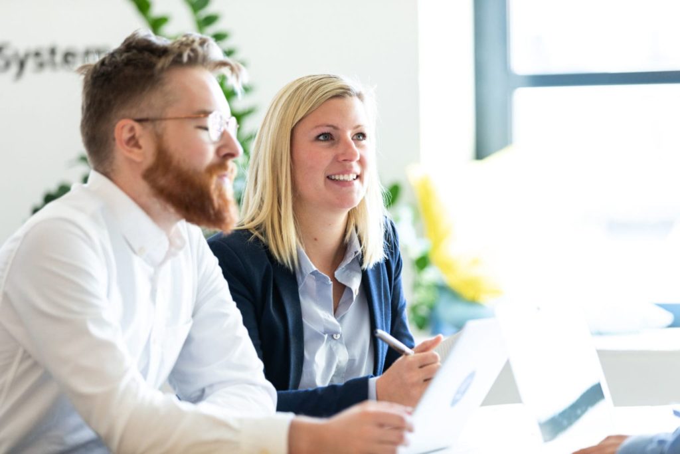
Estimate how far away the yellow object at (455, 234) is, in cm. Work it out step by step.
Edges: (441, 166), (478, 302)
True size ≈ 32.9 cm
Apparent size = √((478 - 441)² + (302 - 166)²) = 141 px
Focal length ≈ 1550 px
Depth = focal length × true size / apparent size = 1550 × 32.9 / 141 = 361.7 cm
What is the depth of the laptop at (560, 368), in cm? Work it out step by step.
Edges: (534, 301), (582, 447)
True size ≈ 24.2 cm
Apparent size = √((582 - 534)² + (447 - 301)²) = 154 px
Depth = focal length × true size / apparent size = 1550 × 24.2 / 154 = 243.6 cm
